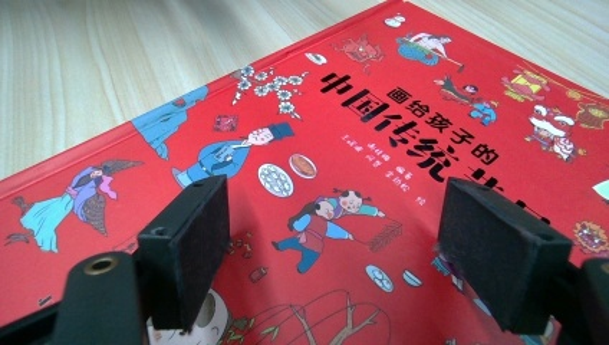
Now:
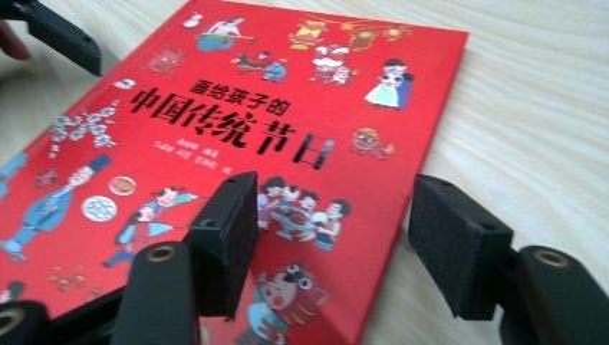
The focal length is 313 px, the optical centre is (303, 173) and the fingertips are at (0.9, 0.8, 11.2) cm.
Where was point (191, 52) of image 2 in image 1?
[391, 53]
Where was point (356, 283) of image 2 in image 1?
out of view
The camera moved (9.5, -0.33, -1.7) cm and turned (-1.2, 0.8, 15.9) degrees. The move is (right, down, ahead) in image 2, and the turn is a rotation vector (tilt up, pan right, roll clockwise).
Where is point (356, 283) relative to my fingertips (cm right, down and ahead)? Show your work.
Match in image 1: out of view, so can't triangulate
Depth by eye ≈ 9.2 cm
Right of the camera = (x − centre x) × depth / focal length = (356 − 303) × 9.2 / 313 = 1.6 cm
Down from the camera = (y − centre y) × depth / focal length = (283 − 173) × 9.2 / 313 = 3.2 cm
Offset = (right, down, depth) − fingertips = (1.6, 3.2, 9.2) − (0.9, 0.8, 11.2) = (0.7, 2.4, -2.0) cm
Between the fingers? maybe
